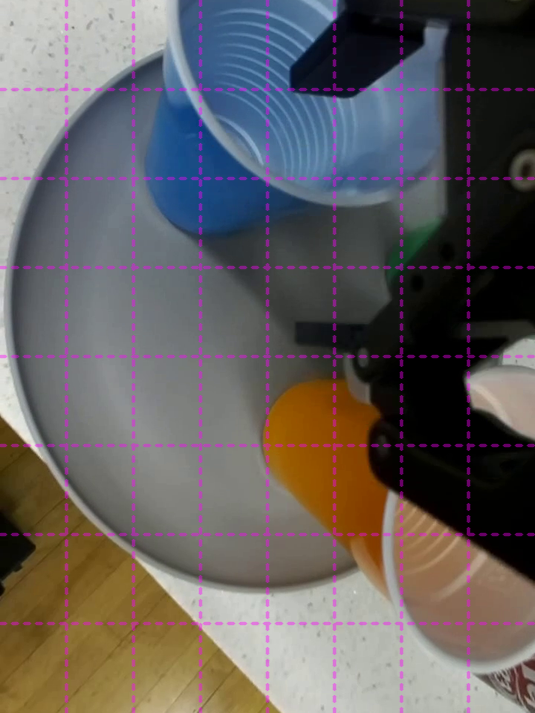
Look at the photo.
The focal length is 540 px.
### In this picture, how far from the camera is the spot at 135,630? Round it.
112 cm

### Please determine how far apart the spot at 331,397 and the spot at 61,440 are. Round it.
11 cm

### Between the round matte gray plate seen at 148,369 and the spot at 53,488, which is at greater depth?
The spot at 53,488

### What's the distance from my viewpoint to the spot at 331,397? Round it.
23 cm

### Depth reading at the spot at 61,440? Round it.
22 cm

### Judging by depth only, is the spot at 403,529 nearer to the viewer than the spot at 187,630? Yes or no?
Yes

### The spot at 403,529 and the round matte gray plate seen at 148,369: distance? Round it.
13 cm

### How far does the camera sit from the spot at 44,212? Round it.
22 cm

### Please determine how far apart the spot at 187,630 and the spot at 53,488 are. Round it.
41 cm

